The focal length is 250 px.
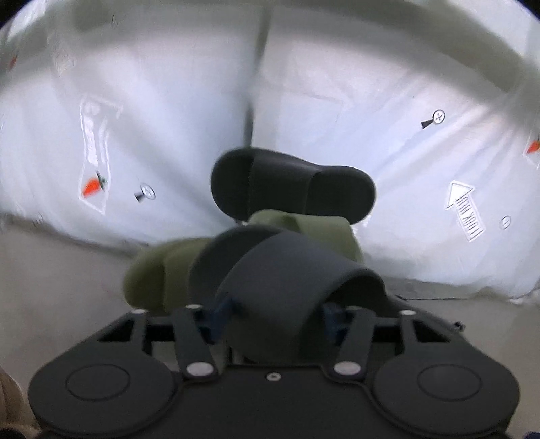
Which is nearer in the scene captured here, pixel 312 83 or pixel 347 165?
pixel 312 83

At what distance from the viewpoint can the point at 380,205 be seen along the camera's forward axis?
380 mm

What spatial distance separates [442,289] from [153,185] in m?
0.576

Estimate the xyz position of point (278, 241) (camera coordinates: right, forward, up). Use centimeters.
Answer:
(0.3, 17.4, -0.5)

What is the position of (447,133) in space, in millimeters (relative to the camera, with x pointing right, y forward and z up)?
(280, 316, 162)

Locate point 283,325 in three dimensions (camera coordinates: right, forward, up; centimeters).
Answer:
(0.5, 13.0, -4.9)

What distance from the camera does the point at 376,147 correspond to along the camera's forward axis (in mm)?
341

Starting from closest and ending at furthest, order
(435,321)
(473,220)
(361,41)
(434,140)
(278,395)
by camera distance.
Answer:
1. (278,395)
2. (435,321)
3. (361,41)
4. (434,140)
5. (473,220)

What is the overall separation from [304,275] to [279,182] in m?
0.192

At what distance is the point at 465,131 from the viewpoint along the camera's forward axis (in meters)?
0.309

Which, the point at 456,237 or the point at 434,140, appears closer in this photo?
the point at 434,140

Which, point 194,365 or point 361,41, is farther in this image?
point 361,41

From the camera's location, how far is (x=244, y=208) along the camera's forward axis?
1.126 ft

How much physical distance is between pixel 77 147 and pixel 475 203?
744 millimetres

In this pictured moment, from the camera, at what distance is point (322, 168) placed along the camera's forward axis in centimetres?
34.4

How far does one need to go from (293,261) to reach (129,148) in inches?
13.51

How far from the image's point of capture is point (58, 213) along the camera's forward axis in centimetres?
40.1

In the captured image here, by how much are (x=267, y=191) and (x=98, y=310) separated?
29.3cm

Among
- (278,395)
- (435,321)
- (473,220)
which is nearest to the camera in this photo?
(278,395)

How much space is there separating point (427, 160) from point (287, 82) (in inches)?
9.77

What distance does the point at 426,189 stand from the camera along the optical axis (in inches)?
14.19

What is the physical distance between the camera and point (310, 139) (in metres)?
0.341

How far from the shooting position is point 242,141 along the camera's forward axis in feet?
1.129
